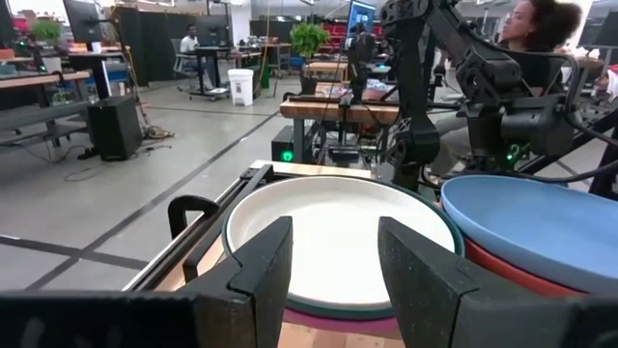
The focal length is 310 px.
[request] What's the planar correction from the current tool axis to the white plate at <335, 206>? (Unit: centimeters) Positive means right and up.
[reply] 1.5, -8.7
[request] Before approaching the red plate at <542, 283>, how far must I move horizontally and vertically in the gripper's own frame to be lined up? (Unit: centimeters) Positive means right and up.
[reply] 14.7, -8.5
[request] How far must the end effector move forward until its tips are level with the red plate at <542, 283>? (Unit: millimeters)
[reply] 77
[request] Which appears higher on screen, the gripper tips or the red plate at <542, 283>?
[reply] the gripper tips
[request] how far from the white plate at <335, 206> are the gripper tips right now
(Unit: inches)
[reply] 8.8
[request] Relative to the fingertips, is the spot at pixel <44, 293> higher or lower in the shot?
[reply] lower
